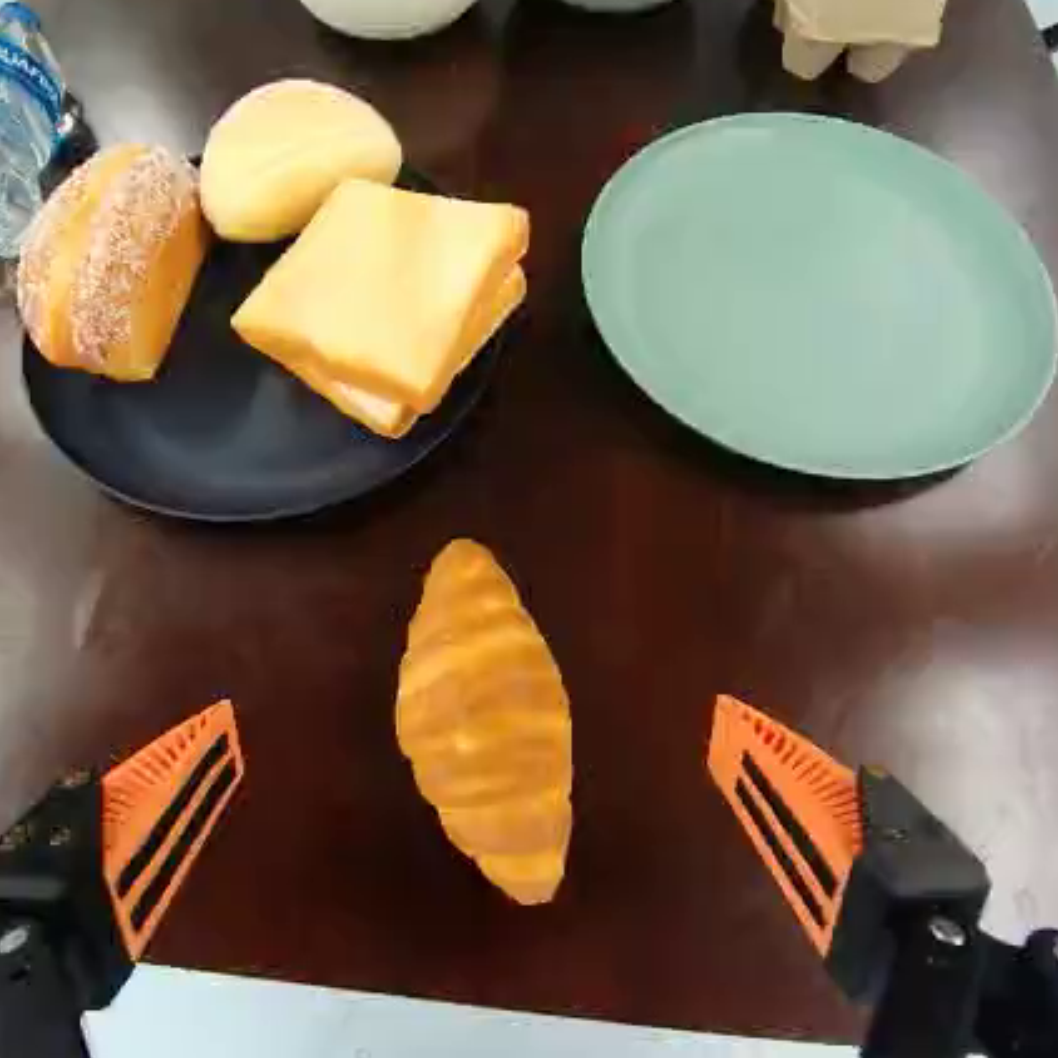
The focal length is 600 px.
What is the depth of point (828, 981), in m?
0.225
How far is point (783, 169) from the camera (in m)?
0.359
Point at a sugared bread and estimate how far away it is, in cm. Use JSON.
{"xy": [114, 264], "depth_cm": 28.1}
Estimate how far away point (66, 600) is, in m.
0.279
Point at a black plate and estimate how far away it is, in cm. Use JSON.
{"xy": [254, 417], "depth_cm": 31.1}
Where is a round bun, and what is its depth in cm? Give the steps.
Location: (299, 161)
Edges: (202, 200), (373, 110)
Size in pixels = √((373 - 202)² + (200 - 110)²) = 193 px
Real size ≈ 10.3 cm
Depth = focal length · real size / size in pixels = 600 · 10.3 / 193 = 32.0 cm
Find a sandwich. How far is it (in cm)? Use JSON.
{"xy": [387, 299], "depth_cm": 28.1}
